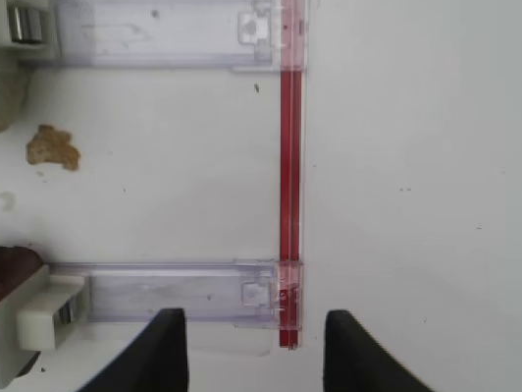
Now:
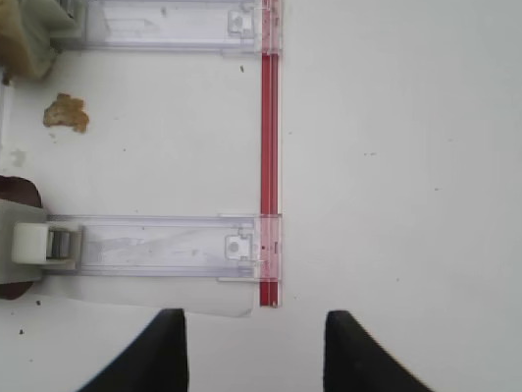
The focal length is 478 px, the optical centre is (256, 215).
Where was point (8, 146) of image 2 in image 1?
out of view
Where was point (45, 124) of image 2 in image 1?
[30, 162]
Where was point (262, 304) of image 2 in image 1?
[282, 345]
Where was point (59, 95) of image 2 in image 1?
[40, 127]
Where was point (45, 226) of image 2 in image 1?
[49, 314]
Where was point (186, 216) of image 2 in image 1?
[199, 261]
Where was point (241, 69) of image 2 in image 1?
[256, 88]
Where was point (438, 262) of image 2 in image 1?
[469, 305]
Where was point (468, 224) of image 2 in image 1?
[508, 267]
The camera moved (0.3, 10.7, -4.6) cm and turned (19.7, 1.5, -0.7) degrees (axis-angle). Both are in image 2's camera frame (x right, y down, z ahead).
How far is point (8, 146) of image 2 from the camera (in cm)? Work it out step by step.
Match in image 1: out of view, so can't triangulate
Depth by eye ≈ 27.8 cm
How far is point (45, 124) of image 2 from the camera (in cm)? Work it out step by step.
Match in image 1: (30, 162)
Lens distortion: small
Without the rotation = (30, 162) rotated by (-19.7, -1.5, 0.7) degrees = (9, 326)
Parallax in y = 326 − 124 = 202 px
Pixels from centre = 326 − 215 = 111 px
Depth = (focal length × move down − pixels from centre × move ahead) ÷ parallax = (478 × 10.7 − 111 × (-4.6)) ÷ 202 = (5114.6 − (-510.6)) ÷ 202 = 5625.2 ÷ 202 = 27.8 cm
